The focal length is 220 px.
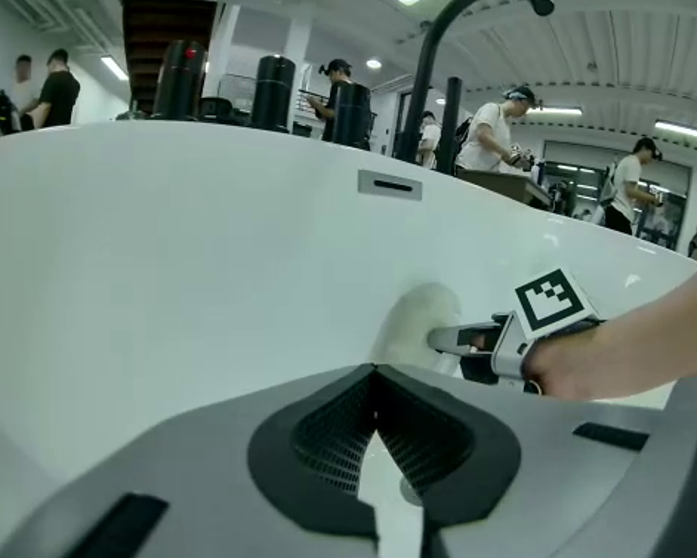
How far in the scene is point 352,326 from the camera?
0.990ft

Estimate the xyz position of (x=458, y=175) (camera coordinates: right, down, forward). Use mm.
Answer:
(698, -662, 1227)

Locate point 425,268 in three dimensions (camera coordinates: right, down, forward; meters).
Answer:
(0.126, -0.016, 0.349)

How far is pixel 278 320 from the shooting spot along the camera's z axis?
0.819 ft

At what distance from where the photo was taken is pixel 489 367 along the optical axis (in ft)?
0.66

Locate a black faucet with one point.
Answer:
[428,55]

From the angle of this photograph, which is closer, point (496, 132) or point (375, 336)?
point (375, 336)

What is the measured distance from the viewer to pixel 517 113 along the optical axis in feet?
3.79

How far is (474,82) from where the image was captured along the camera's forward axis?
2.66 metres

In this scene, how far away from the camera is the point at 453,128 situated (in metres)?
0.32

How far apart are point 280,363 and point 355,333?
10.7 cm

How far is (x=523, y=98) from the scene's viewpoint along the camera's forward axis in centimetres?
105.7

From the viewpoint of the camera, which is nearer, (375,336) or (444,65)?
(375,336)

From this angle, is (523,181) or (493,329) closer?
(493,329)

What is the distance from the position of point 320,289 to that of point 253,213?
113mm

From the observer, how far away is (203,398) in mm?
226

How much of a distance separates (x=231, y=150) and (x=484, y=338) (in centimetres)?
32.1

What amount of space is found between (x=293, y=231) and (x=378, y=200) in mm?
117
